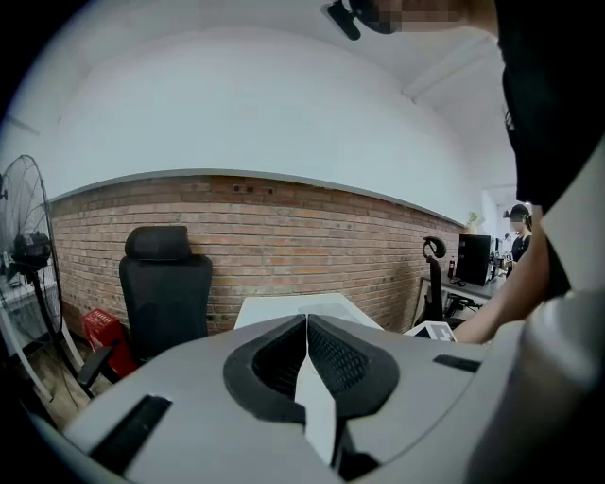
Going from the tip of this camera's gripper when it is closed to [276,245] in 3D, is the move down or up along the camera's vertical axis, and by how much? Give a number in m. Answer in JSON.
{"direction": "up", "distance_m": 0.040}

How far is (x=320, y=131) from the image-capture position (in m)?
0.706

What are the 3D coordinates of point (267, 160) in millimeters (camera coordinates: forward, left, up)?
(638, 187, 412)

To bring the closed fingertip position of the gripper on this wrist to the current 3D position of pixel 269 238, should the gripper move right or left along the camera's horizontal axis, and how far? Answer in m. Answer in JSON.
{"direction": "left", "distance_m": 0.207}

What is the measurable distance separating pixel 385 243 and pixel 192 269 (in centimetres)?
129.3

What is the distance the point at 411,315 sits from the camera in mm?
1283

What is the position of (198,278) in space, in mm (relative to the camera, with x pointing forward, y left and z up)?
(597, 519, -174)

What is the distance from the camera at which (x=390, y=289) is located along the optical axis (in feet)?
3.668

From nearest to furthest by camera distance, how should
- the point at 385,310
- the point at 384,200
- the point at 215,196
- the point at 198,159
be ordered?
the point at 198,159
the point at 215,196
the point at 384,200
the point at 385,310

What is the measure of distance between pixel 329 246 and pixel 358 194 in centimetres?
43.4

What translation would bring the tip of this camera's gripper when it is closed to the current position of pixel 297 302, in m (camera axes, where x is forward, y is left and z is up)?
(0.663, 0.050, -0.287)

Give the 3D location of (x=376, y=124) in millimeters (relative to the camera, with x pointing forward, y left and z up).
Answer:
(824, -543, 899)

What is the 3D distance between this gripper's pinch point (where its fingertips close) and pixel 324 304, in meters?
0.523

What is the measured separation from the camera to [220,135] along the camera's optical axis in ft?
1.824

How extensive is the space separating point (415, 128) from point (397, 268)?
1426 mm

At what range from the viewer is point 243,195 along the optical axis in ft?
2.427

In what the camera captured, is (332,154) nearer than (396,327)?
Yes

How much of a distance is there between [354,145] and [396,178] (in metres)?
0.404

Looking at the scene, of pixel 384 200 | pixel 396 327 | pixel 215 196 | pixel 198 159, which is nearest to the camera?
pixel 198 159

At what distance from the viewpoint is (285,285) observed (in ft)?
2.776

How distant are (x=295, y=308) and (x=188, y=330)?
0.560 m

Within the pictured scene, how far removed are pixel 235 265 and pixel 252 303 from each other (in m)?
0.236

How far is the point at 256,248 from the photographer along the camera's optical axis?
784 mm

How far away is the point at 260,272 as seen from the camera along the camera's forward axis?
2.623ft

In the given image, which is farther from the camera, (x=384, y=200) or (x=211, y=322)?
(x=384, y=200)

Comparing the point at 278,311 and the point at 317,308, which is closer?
the point at 317,308

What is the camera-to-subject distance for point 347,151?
762 mm
